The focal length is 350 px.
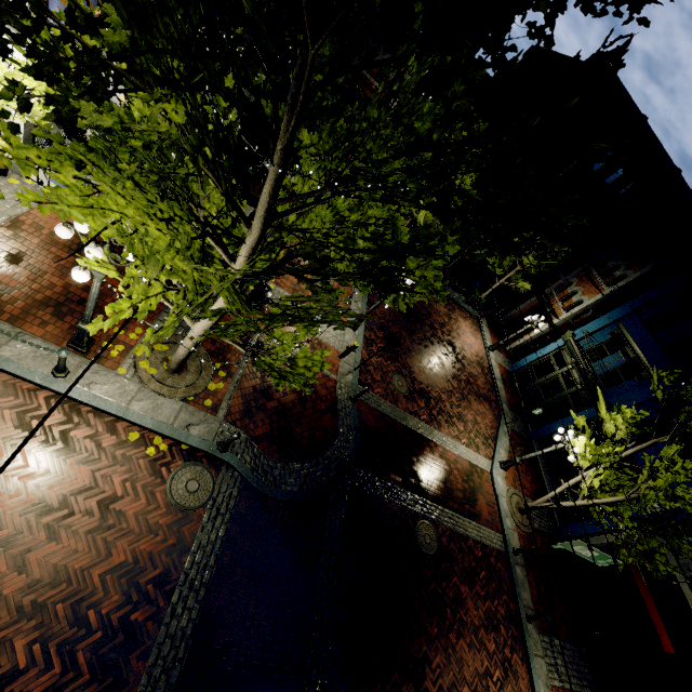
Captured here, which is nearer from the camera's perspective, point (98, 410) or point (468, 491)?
point (98, 410)

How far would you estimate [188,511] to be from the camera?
7379 mm

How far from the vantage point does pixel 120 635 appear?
19.1 feet

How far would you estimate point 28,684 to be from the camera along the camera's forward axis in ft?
16.4

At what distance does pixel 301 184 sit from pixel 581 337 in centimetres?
2033

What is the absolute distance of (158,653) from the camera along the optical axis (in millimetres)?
5984

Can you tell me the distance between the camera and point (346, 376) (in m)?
12.5

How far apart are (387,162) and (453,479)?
41.9ft

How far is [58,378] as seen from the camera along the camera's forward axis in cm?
707

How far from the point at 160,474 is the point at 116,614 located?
238 centimetres

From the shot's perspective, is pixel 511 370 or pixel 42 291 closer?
pixel 42 291

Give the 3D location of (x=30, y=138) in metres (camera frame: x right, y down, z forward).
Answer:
(-7.64, -5.02, 8.39)

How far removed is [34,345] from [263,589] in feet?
22.2

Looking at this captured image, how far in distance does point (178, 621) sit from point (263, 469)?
3.26m

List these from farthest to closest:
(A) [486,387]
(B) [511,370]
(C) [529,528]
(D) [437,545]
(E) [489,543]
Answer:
(B) [511,370], (A) [486,387], (C) [529,528], (E) [489,543], (D) [437,545]

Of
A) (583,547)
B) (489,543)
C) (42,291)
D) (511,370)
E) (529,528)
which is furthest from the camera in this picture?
(511,370)

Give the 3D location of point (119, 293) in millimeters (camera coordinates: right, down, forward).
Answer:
(-5795, -1342, 8852)

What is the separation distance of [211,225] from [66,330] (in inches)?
222

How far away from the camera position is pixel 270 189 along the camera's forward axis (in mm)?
4262

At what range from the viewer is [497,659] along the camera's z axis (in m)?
10.3

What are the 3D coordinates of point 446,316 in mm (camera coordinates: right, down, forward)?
(6125, -1821, 21188)

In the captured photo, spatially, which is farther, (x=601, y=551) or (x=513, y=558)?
(x=513, y=558)

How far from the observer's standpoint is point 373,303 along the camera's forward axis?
656 inches
